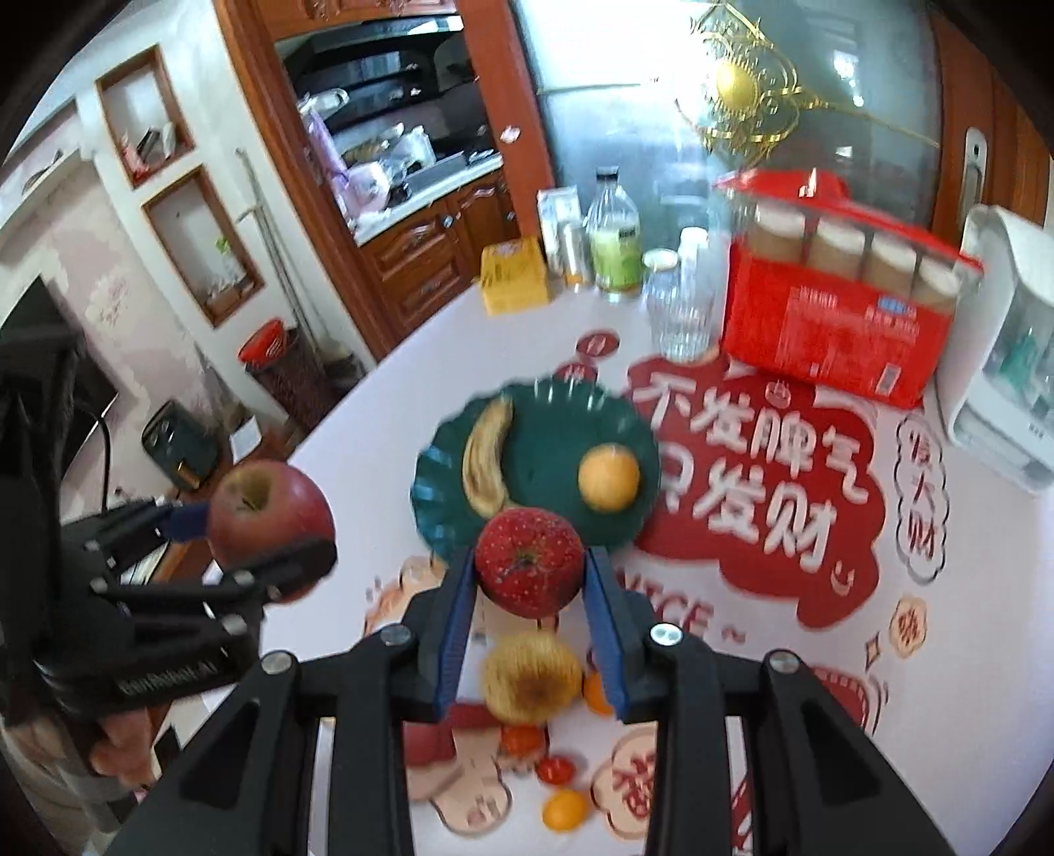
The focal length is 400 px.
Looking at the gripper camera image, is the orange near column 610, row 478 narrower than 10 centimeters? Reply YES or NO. YES
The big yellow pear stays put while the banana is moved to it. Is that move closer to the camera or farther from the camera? closer
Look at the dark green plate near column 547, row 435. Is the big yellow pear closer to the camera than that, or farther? closer
